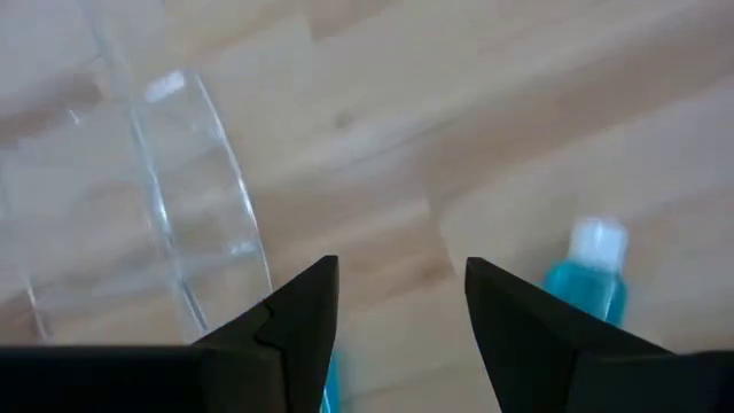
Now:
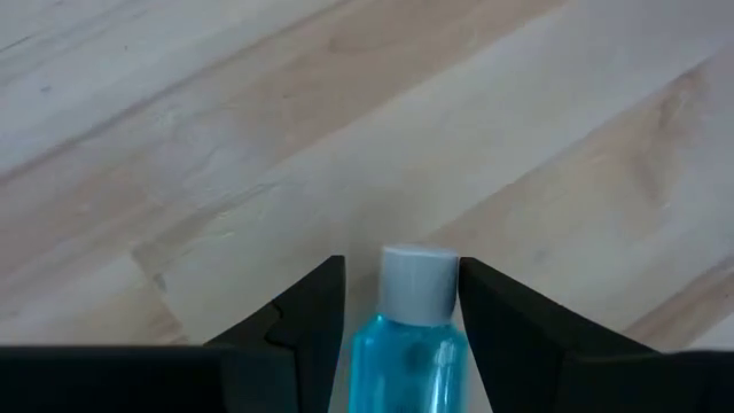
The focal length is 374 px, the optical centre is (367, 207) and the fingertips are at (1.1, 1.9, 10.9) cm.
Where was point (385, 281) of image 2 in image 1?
[575, 241]
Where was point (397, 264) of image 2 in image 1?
[585, 233]
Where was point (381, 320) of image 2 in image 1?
[567, 263]
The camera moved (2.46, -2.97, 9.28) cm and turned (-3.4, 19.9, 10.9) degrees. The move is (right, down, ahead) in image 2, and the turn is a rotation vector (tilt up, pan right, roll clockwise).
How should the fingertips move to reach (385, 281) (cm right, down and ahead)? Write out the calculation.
Match in image 1: (575, 241)
Lens distortion: small
Without the rotation = (575, 241) rotated by (3.4, -19.9, -10.9) degrees = (428, 192)
Shift in y = 192 - 281 = -89 px
Pixels from centre = 192 - 207 = -15 px
Depth = (focal length × move down - pixels from centre × move ahead) / shift = (374 × (-2.97) - (-15) × 9.28) / (-89) = (-1110.78 - (-139.2)) / (-89) = -971.58 / (-89) = 10.9 cm
Right of the camera = (x - centre x) × depth / focal length = (385 - 367) × 10.9 / 374 = 0.5 cm
Down from the camera = (y - centre y) × depth / focal length = (281 - 207) × 10.9 / 374 = 2.2 cm
Offset = (right, down, depth) - fingertips = (0.5, 2.2, 10.9) - (1.1, 1.9, 10.9) = (-0.6, 0.3, 0.0) cm
Between the fingers? yes
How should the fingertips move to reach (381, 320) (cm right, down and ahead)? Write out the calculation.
Match in image 1: (567, 263)
Lens distortion: small
Without the rotation = (567, 263) rotated by (3.4, -19.9, -10.9) degrees = (425, 213)
Shift in y = 213 - 320 = -107 px
Pixels from centre = 213 - 207 = 6 px
Depth = (focal length × move down - pixels from centre × move ahead) / shift = (374 × (-2.97) - 6 × 9.28) / (-107) = (-1110.78 - 55.68) / (-107) = -1166.46 / (-107) = 10.9 cm
Right of the camera = (x - centre x) × depth / focal length = (381 - 367) × 10.9 / 374 = 0.4 cm
Down from the camera = (y - centre y) × depth / focal length = (320 - 207) × 10.9 / 374 = 3.3 cm
Offset = (right, down, depth) - fingertips = (0.4, 3.3, 10.9) - (1.1, 1.9, 10.9) = (-0.7, 1.4, 0.0) cm
Between the fingers? maybe
